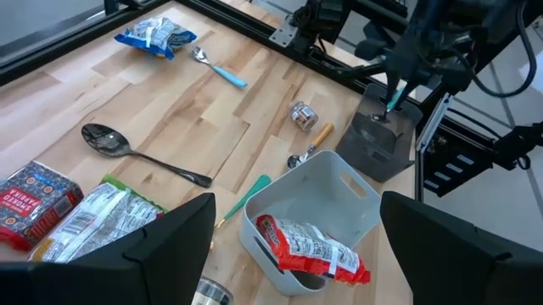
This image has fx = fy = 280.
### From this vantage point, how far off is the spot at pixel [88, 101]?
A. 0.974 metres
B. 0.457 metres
B

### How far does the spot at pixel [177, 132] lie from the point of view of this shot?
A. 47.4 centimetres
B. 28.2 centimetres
A

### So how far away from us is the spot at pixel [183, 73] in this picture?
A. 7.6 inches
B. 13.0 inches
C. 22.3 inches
C

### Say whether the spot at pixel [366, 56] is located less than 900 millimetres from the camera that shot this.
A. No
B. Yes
B

